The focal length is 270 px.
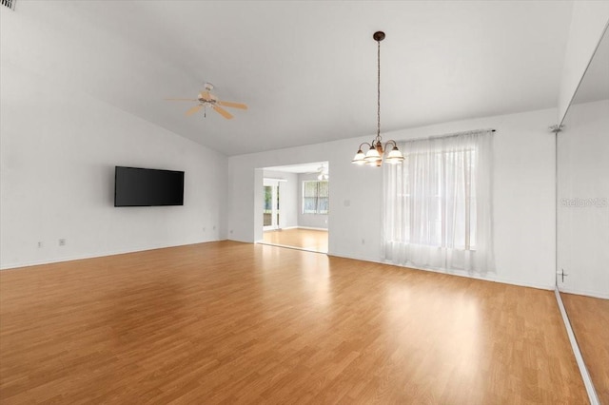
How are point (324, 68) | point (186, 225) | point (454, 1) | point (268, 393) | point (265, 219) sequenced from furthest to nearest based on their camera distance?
point (265, 219) → point (186, 225) → point (324, 68) → point (454, 1) → point (268, 393)

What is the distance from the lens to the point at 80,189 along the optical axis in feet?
20.2

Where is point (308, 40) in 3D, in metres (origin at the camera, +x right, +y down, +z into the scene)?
(0.06, -2.13, 3.55)

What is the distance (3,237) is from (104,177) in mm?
2087

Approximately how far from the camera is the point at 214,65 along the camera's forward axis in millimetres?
4363

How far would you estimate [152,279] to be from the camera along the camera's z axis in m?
4.70

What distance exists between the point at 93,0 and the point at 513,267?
7.33m

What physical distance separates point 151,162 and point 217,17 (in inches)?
203

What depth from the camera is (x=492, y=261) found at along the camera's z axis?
183 inches

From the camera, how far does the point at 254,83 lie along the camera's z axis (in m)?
4.73

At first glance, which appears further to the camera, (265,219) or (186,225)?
(265,219)

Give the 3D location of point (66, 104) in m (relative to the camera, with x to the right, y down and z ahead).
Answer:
(-5.27, -2.18, 5.97)

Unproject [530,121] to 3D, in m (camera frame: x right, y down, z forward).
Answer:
(3.66, -1.32, 4.38)

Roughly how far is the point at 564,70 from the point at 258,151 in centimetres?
686

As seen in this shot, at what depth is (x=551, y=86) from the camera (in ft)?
12.4

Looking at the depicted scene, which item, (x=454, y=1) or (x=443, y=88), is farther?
(x=443, y=88)

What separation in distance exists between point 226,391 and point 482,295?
380 centimetres

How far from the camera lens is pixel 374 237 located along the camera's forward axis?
606 cm

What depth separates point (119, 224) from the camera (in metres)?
6.78

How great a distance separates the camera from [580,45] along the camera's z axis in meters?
2.48

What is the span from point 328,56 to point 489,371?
3.96 metres

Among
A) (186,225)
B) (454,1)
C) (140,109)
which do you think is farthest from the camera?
(186,225)

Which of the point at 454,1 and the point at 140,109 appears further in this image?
the point at 140,109
